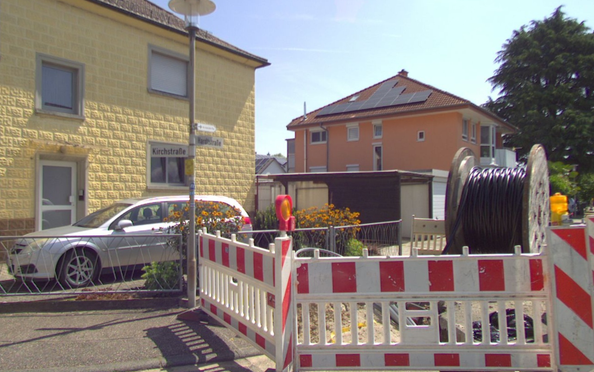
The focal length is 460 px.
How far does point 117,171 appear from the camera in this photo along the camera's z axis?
493 inches

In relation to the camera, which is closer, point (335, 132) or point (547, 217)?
point (547, 217)

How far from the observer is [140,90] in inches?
520

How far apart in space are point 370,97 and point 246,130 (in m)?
19.5

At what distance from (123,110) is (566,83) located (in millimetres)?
48998

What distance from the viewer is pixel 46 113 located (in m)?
10.8

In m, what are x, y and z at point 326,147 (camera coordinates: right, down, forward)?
(2.09, -2.71, 33.96)

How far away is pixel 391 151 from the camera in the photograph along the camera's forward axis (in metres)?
31.2

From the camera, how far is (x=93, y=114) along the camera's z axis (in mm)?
11917

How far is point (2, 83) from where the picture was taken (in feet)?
32.8

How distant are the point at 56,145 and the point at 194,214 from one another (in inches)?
223

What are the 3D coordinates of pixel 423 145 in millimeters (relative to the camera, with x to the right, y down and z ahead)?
(7821, -2445, 30017)

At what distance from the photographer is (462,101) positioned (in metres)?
28.1

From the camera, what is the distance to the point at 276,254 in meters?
7.59

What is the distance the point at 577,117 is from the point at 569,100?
2.19 meters

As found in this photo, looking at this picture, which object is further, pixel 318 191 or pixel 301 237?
pixel 318 191

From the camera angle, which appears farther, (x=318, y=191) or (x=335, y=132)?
(x=335, y=132)

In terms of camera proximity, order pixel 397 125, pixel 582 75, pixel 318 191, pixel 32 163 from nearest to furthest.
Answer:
1. pixel 32 163
2. pixel 318 191
3. pixel 397 125
4. pixel 582 75

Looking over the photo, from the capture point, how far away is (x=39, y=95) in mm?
10696

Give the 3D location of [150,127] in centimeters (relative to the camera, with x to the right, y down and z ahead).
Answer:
(-446, -171, 1351)

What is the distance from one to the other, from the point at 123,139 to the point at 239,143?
16.7 ft

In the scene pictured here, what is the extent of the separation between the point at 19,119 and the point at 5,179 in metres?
1.45

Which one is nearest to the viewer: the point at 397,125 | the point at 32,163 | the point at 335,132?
the point at 32,163
